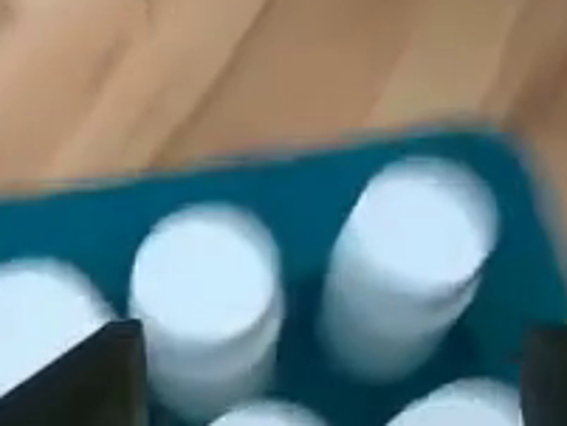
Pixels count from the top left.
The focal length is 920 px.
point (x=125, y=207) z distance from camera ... 25.1 centimetres
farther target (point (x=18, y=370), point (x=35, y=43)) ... point (x=35, y=43)
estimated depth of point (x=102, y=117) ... 32.8 centimetres
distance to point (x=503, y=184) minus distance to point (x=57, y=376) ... 16.9 centimetres
